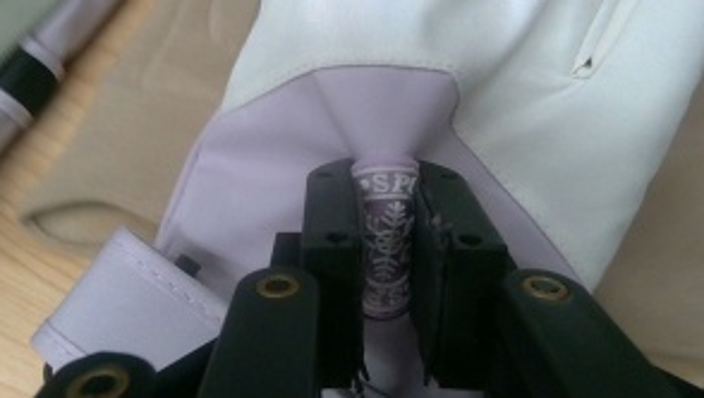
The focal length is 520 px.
### From where this photo was taken, how far away is the spot at pixel (647, 13), in centimetres? Digits only.
10

### Estimate how far from the lens the spot at pixel (401, 279) is. Measure in centimetres. Digits only.
10

### distance from camera to the spot at pixel (384, 329), in centimetres? Digits only.
10

### How far off is the spot at pixel (348, 46) from the spot at pixel (580, 212), in centimetres? Digits only.
5

### What's the camera depth reading for the spot at pixel (489, 125), in centimetres? Digits only.
10

### Give the depth of the spot at pixel (348, 46) relative to the camera. Measure in centimetres. Digits only.
9

### Let me check the distance from the spot at pixel (647, 13) to the spot at pixel (245, 238). Measure in centimetres. Digits only.
9

